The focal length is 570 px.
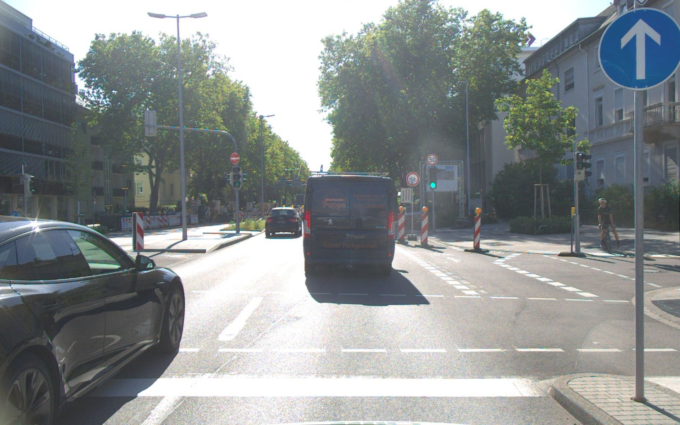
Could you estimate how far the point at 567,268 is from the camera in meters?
14.5

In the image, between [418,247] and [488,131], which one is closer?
[418,247]

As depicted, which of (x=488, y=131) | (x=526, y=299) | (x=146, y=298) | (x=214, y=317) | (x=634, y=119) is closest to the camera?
(x=146, y=298)

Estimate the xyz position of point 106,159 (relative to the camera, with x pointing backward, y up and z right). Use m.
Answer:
(-69.24, 5.71, -28.99)

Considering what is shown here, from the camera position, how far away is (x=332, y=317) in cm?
811

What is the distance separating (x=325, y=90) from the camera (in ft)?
168

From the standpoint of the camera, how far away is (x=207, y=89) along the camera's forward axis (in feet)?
205

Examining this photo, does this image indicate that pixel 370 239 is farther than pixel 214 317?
Yes

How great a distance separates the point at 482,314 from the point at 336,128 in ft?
147

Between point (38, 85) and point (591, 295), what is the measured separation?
54369mm

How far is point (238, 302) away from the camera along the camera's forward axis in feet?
30.2

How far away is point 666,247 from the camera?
1922 centimetres

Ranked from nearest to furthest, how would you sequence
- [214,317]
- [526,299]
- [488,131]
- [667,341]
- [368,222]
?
[667,341] → [214,317] → [526,299] → [368,222] → [488,131]

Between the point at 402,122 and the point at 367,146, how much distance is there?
4.96m

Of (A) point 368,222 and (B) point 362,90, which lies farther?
(B) point 362,90

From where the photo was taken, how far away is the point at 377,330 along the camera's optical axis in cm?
726

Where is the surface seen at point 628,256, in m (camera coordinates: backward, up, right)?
(-17.34, -1.36, 8.59)

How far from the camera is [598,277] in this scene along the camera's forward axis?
1296 cm

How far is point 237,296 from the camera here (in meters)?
9.85

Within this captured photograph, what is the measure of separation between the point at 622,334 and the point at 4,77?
51879mm

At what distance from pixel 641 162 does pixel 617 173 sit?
2696 millimetres

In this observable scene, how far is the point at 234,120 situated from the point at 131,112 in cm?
2226

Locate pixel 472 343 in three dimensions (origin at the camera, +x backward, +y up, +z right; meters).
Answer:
(-6.66, -1.49, 1.48)
